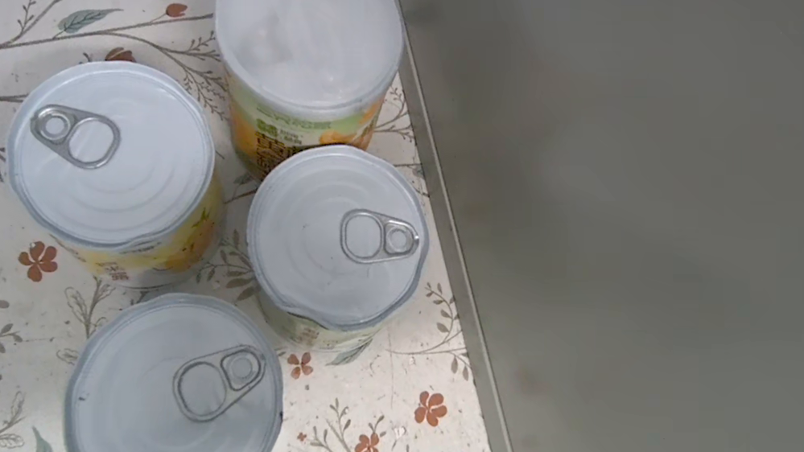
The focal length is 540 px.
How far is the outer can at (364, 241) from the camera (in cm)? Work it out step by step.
True span ≈ 7.4 cm
Opposite edges: (252, 264), (427, 229)
Apparent span = √((427 - 252)² + (264 - 229)²) = 178 px
Depth = focal length · true span / apparent span = 540 · 7.4 / 178 = 22.4 cm
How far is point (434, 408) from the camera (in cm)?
27.5
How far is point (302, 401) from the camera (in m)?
0.262
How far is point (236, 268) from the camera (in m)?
0.271
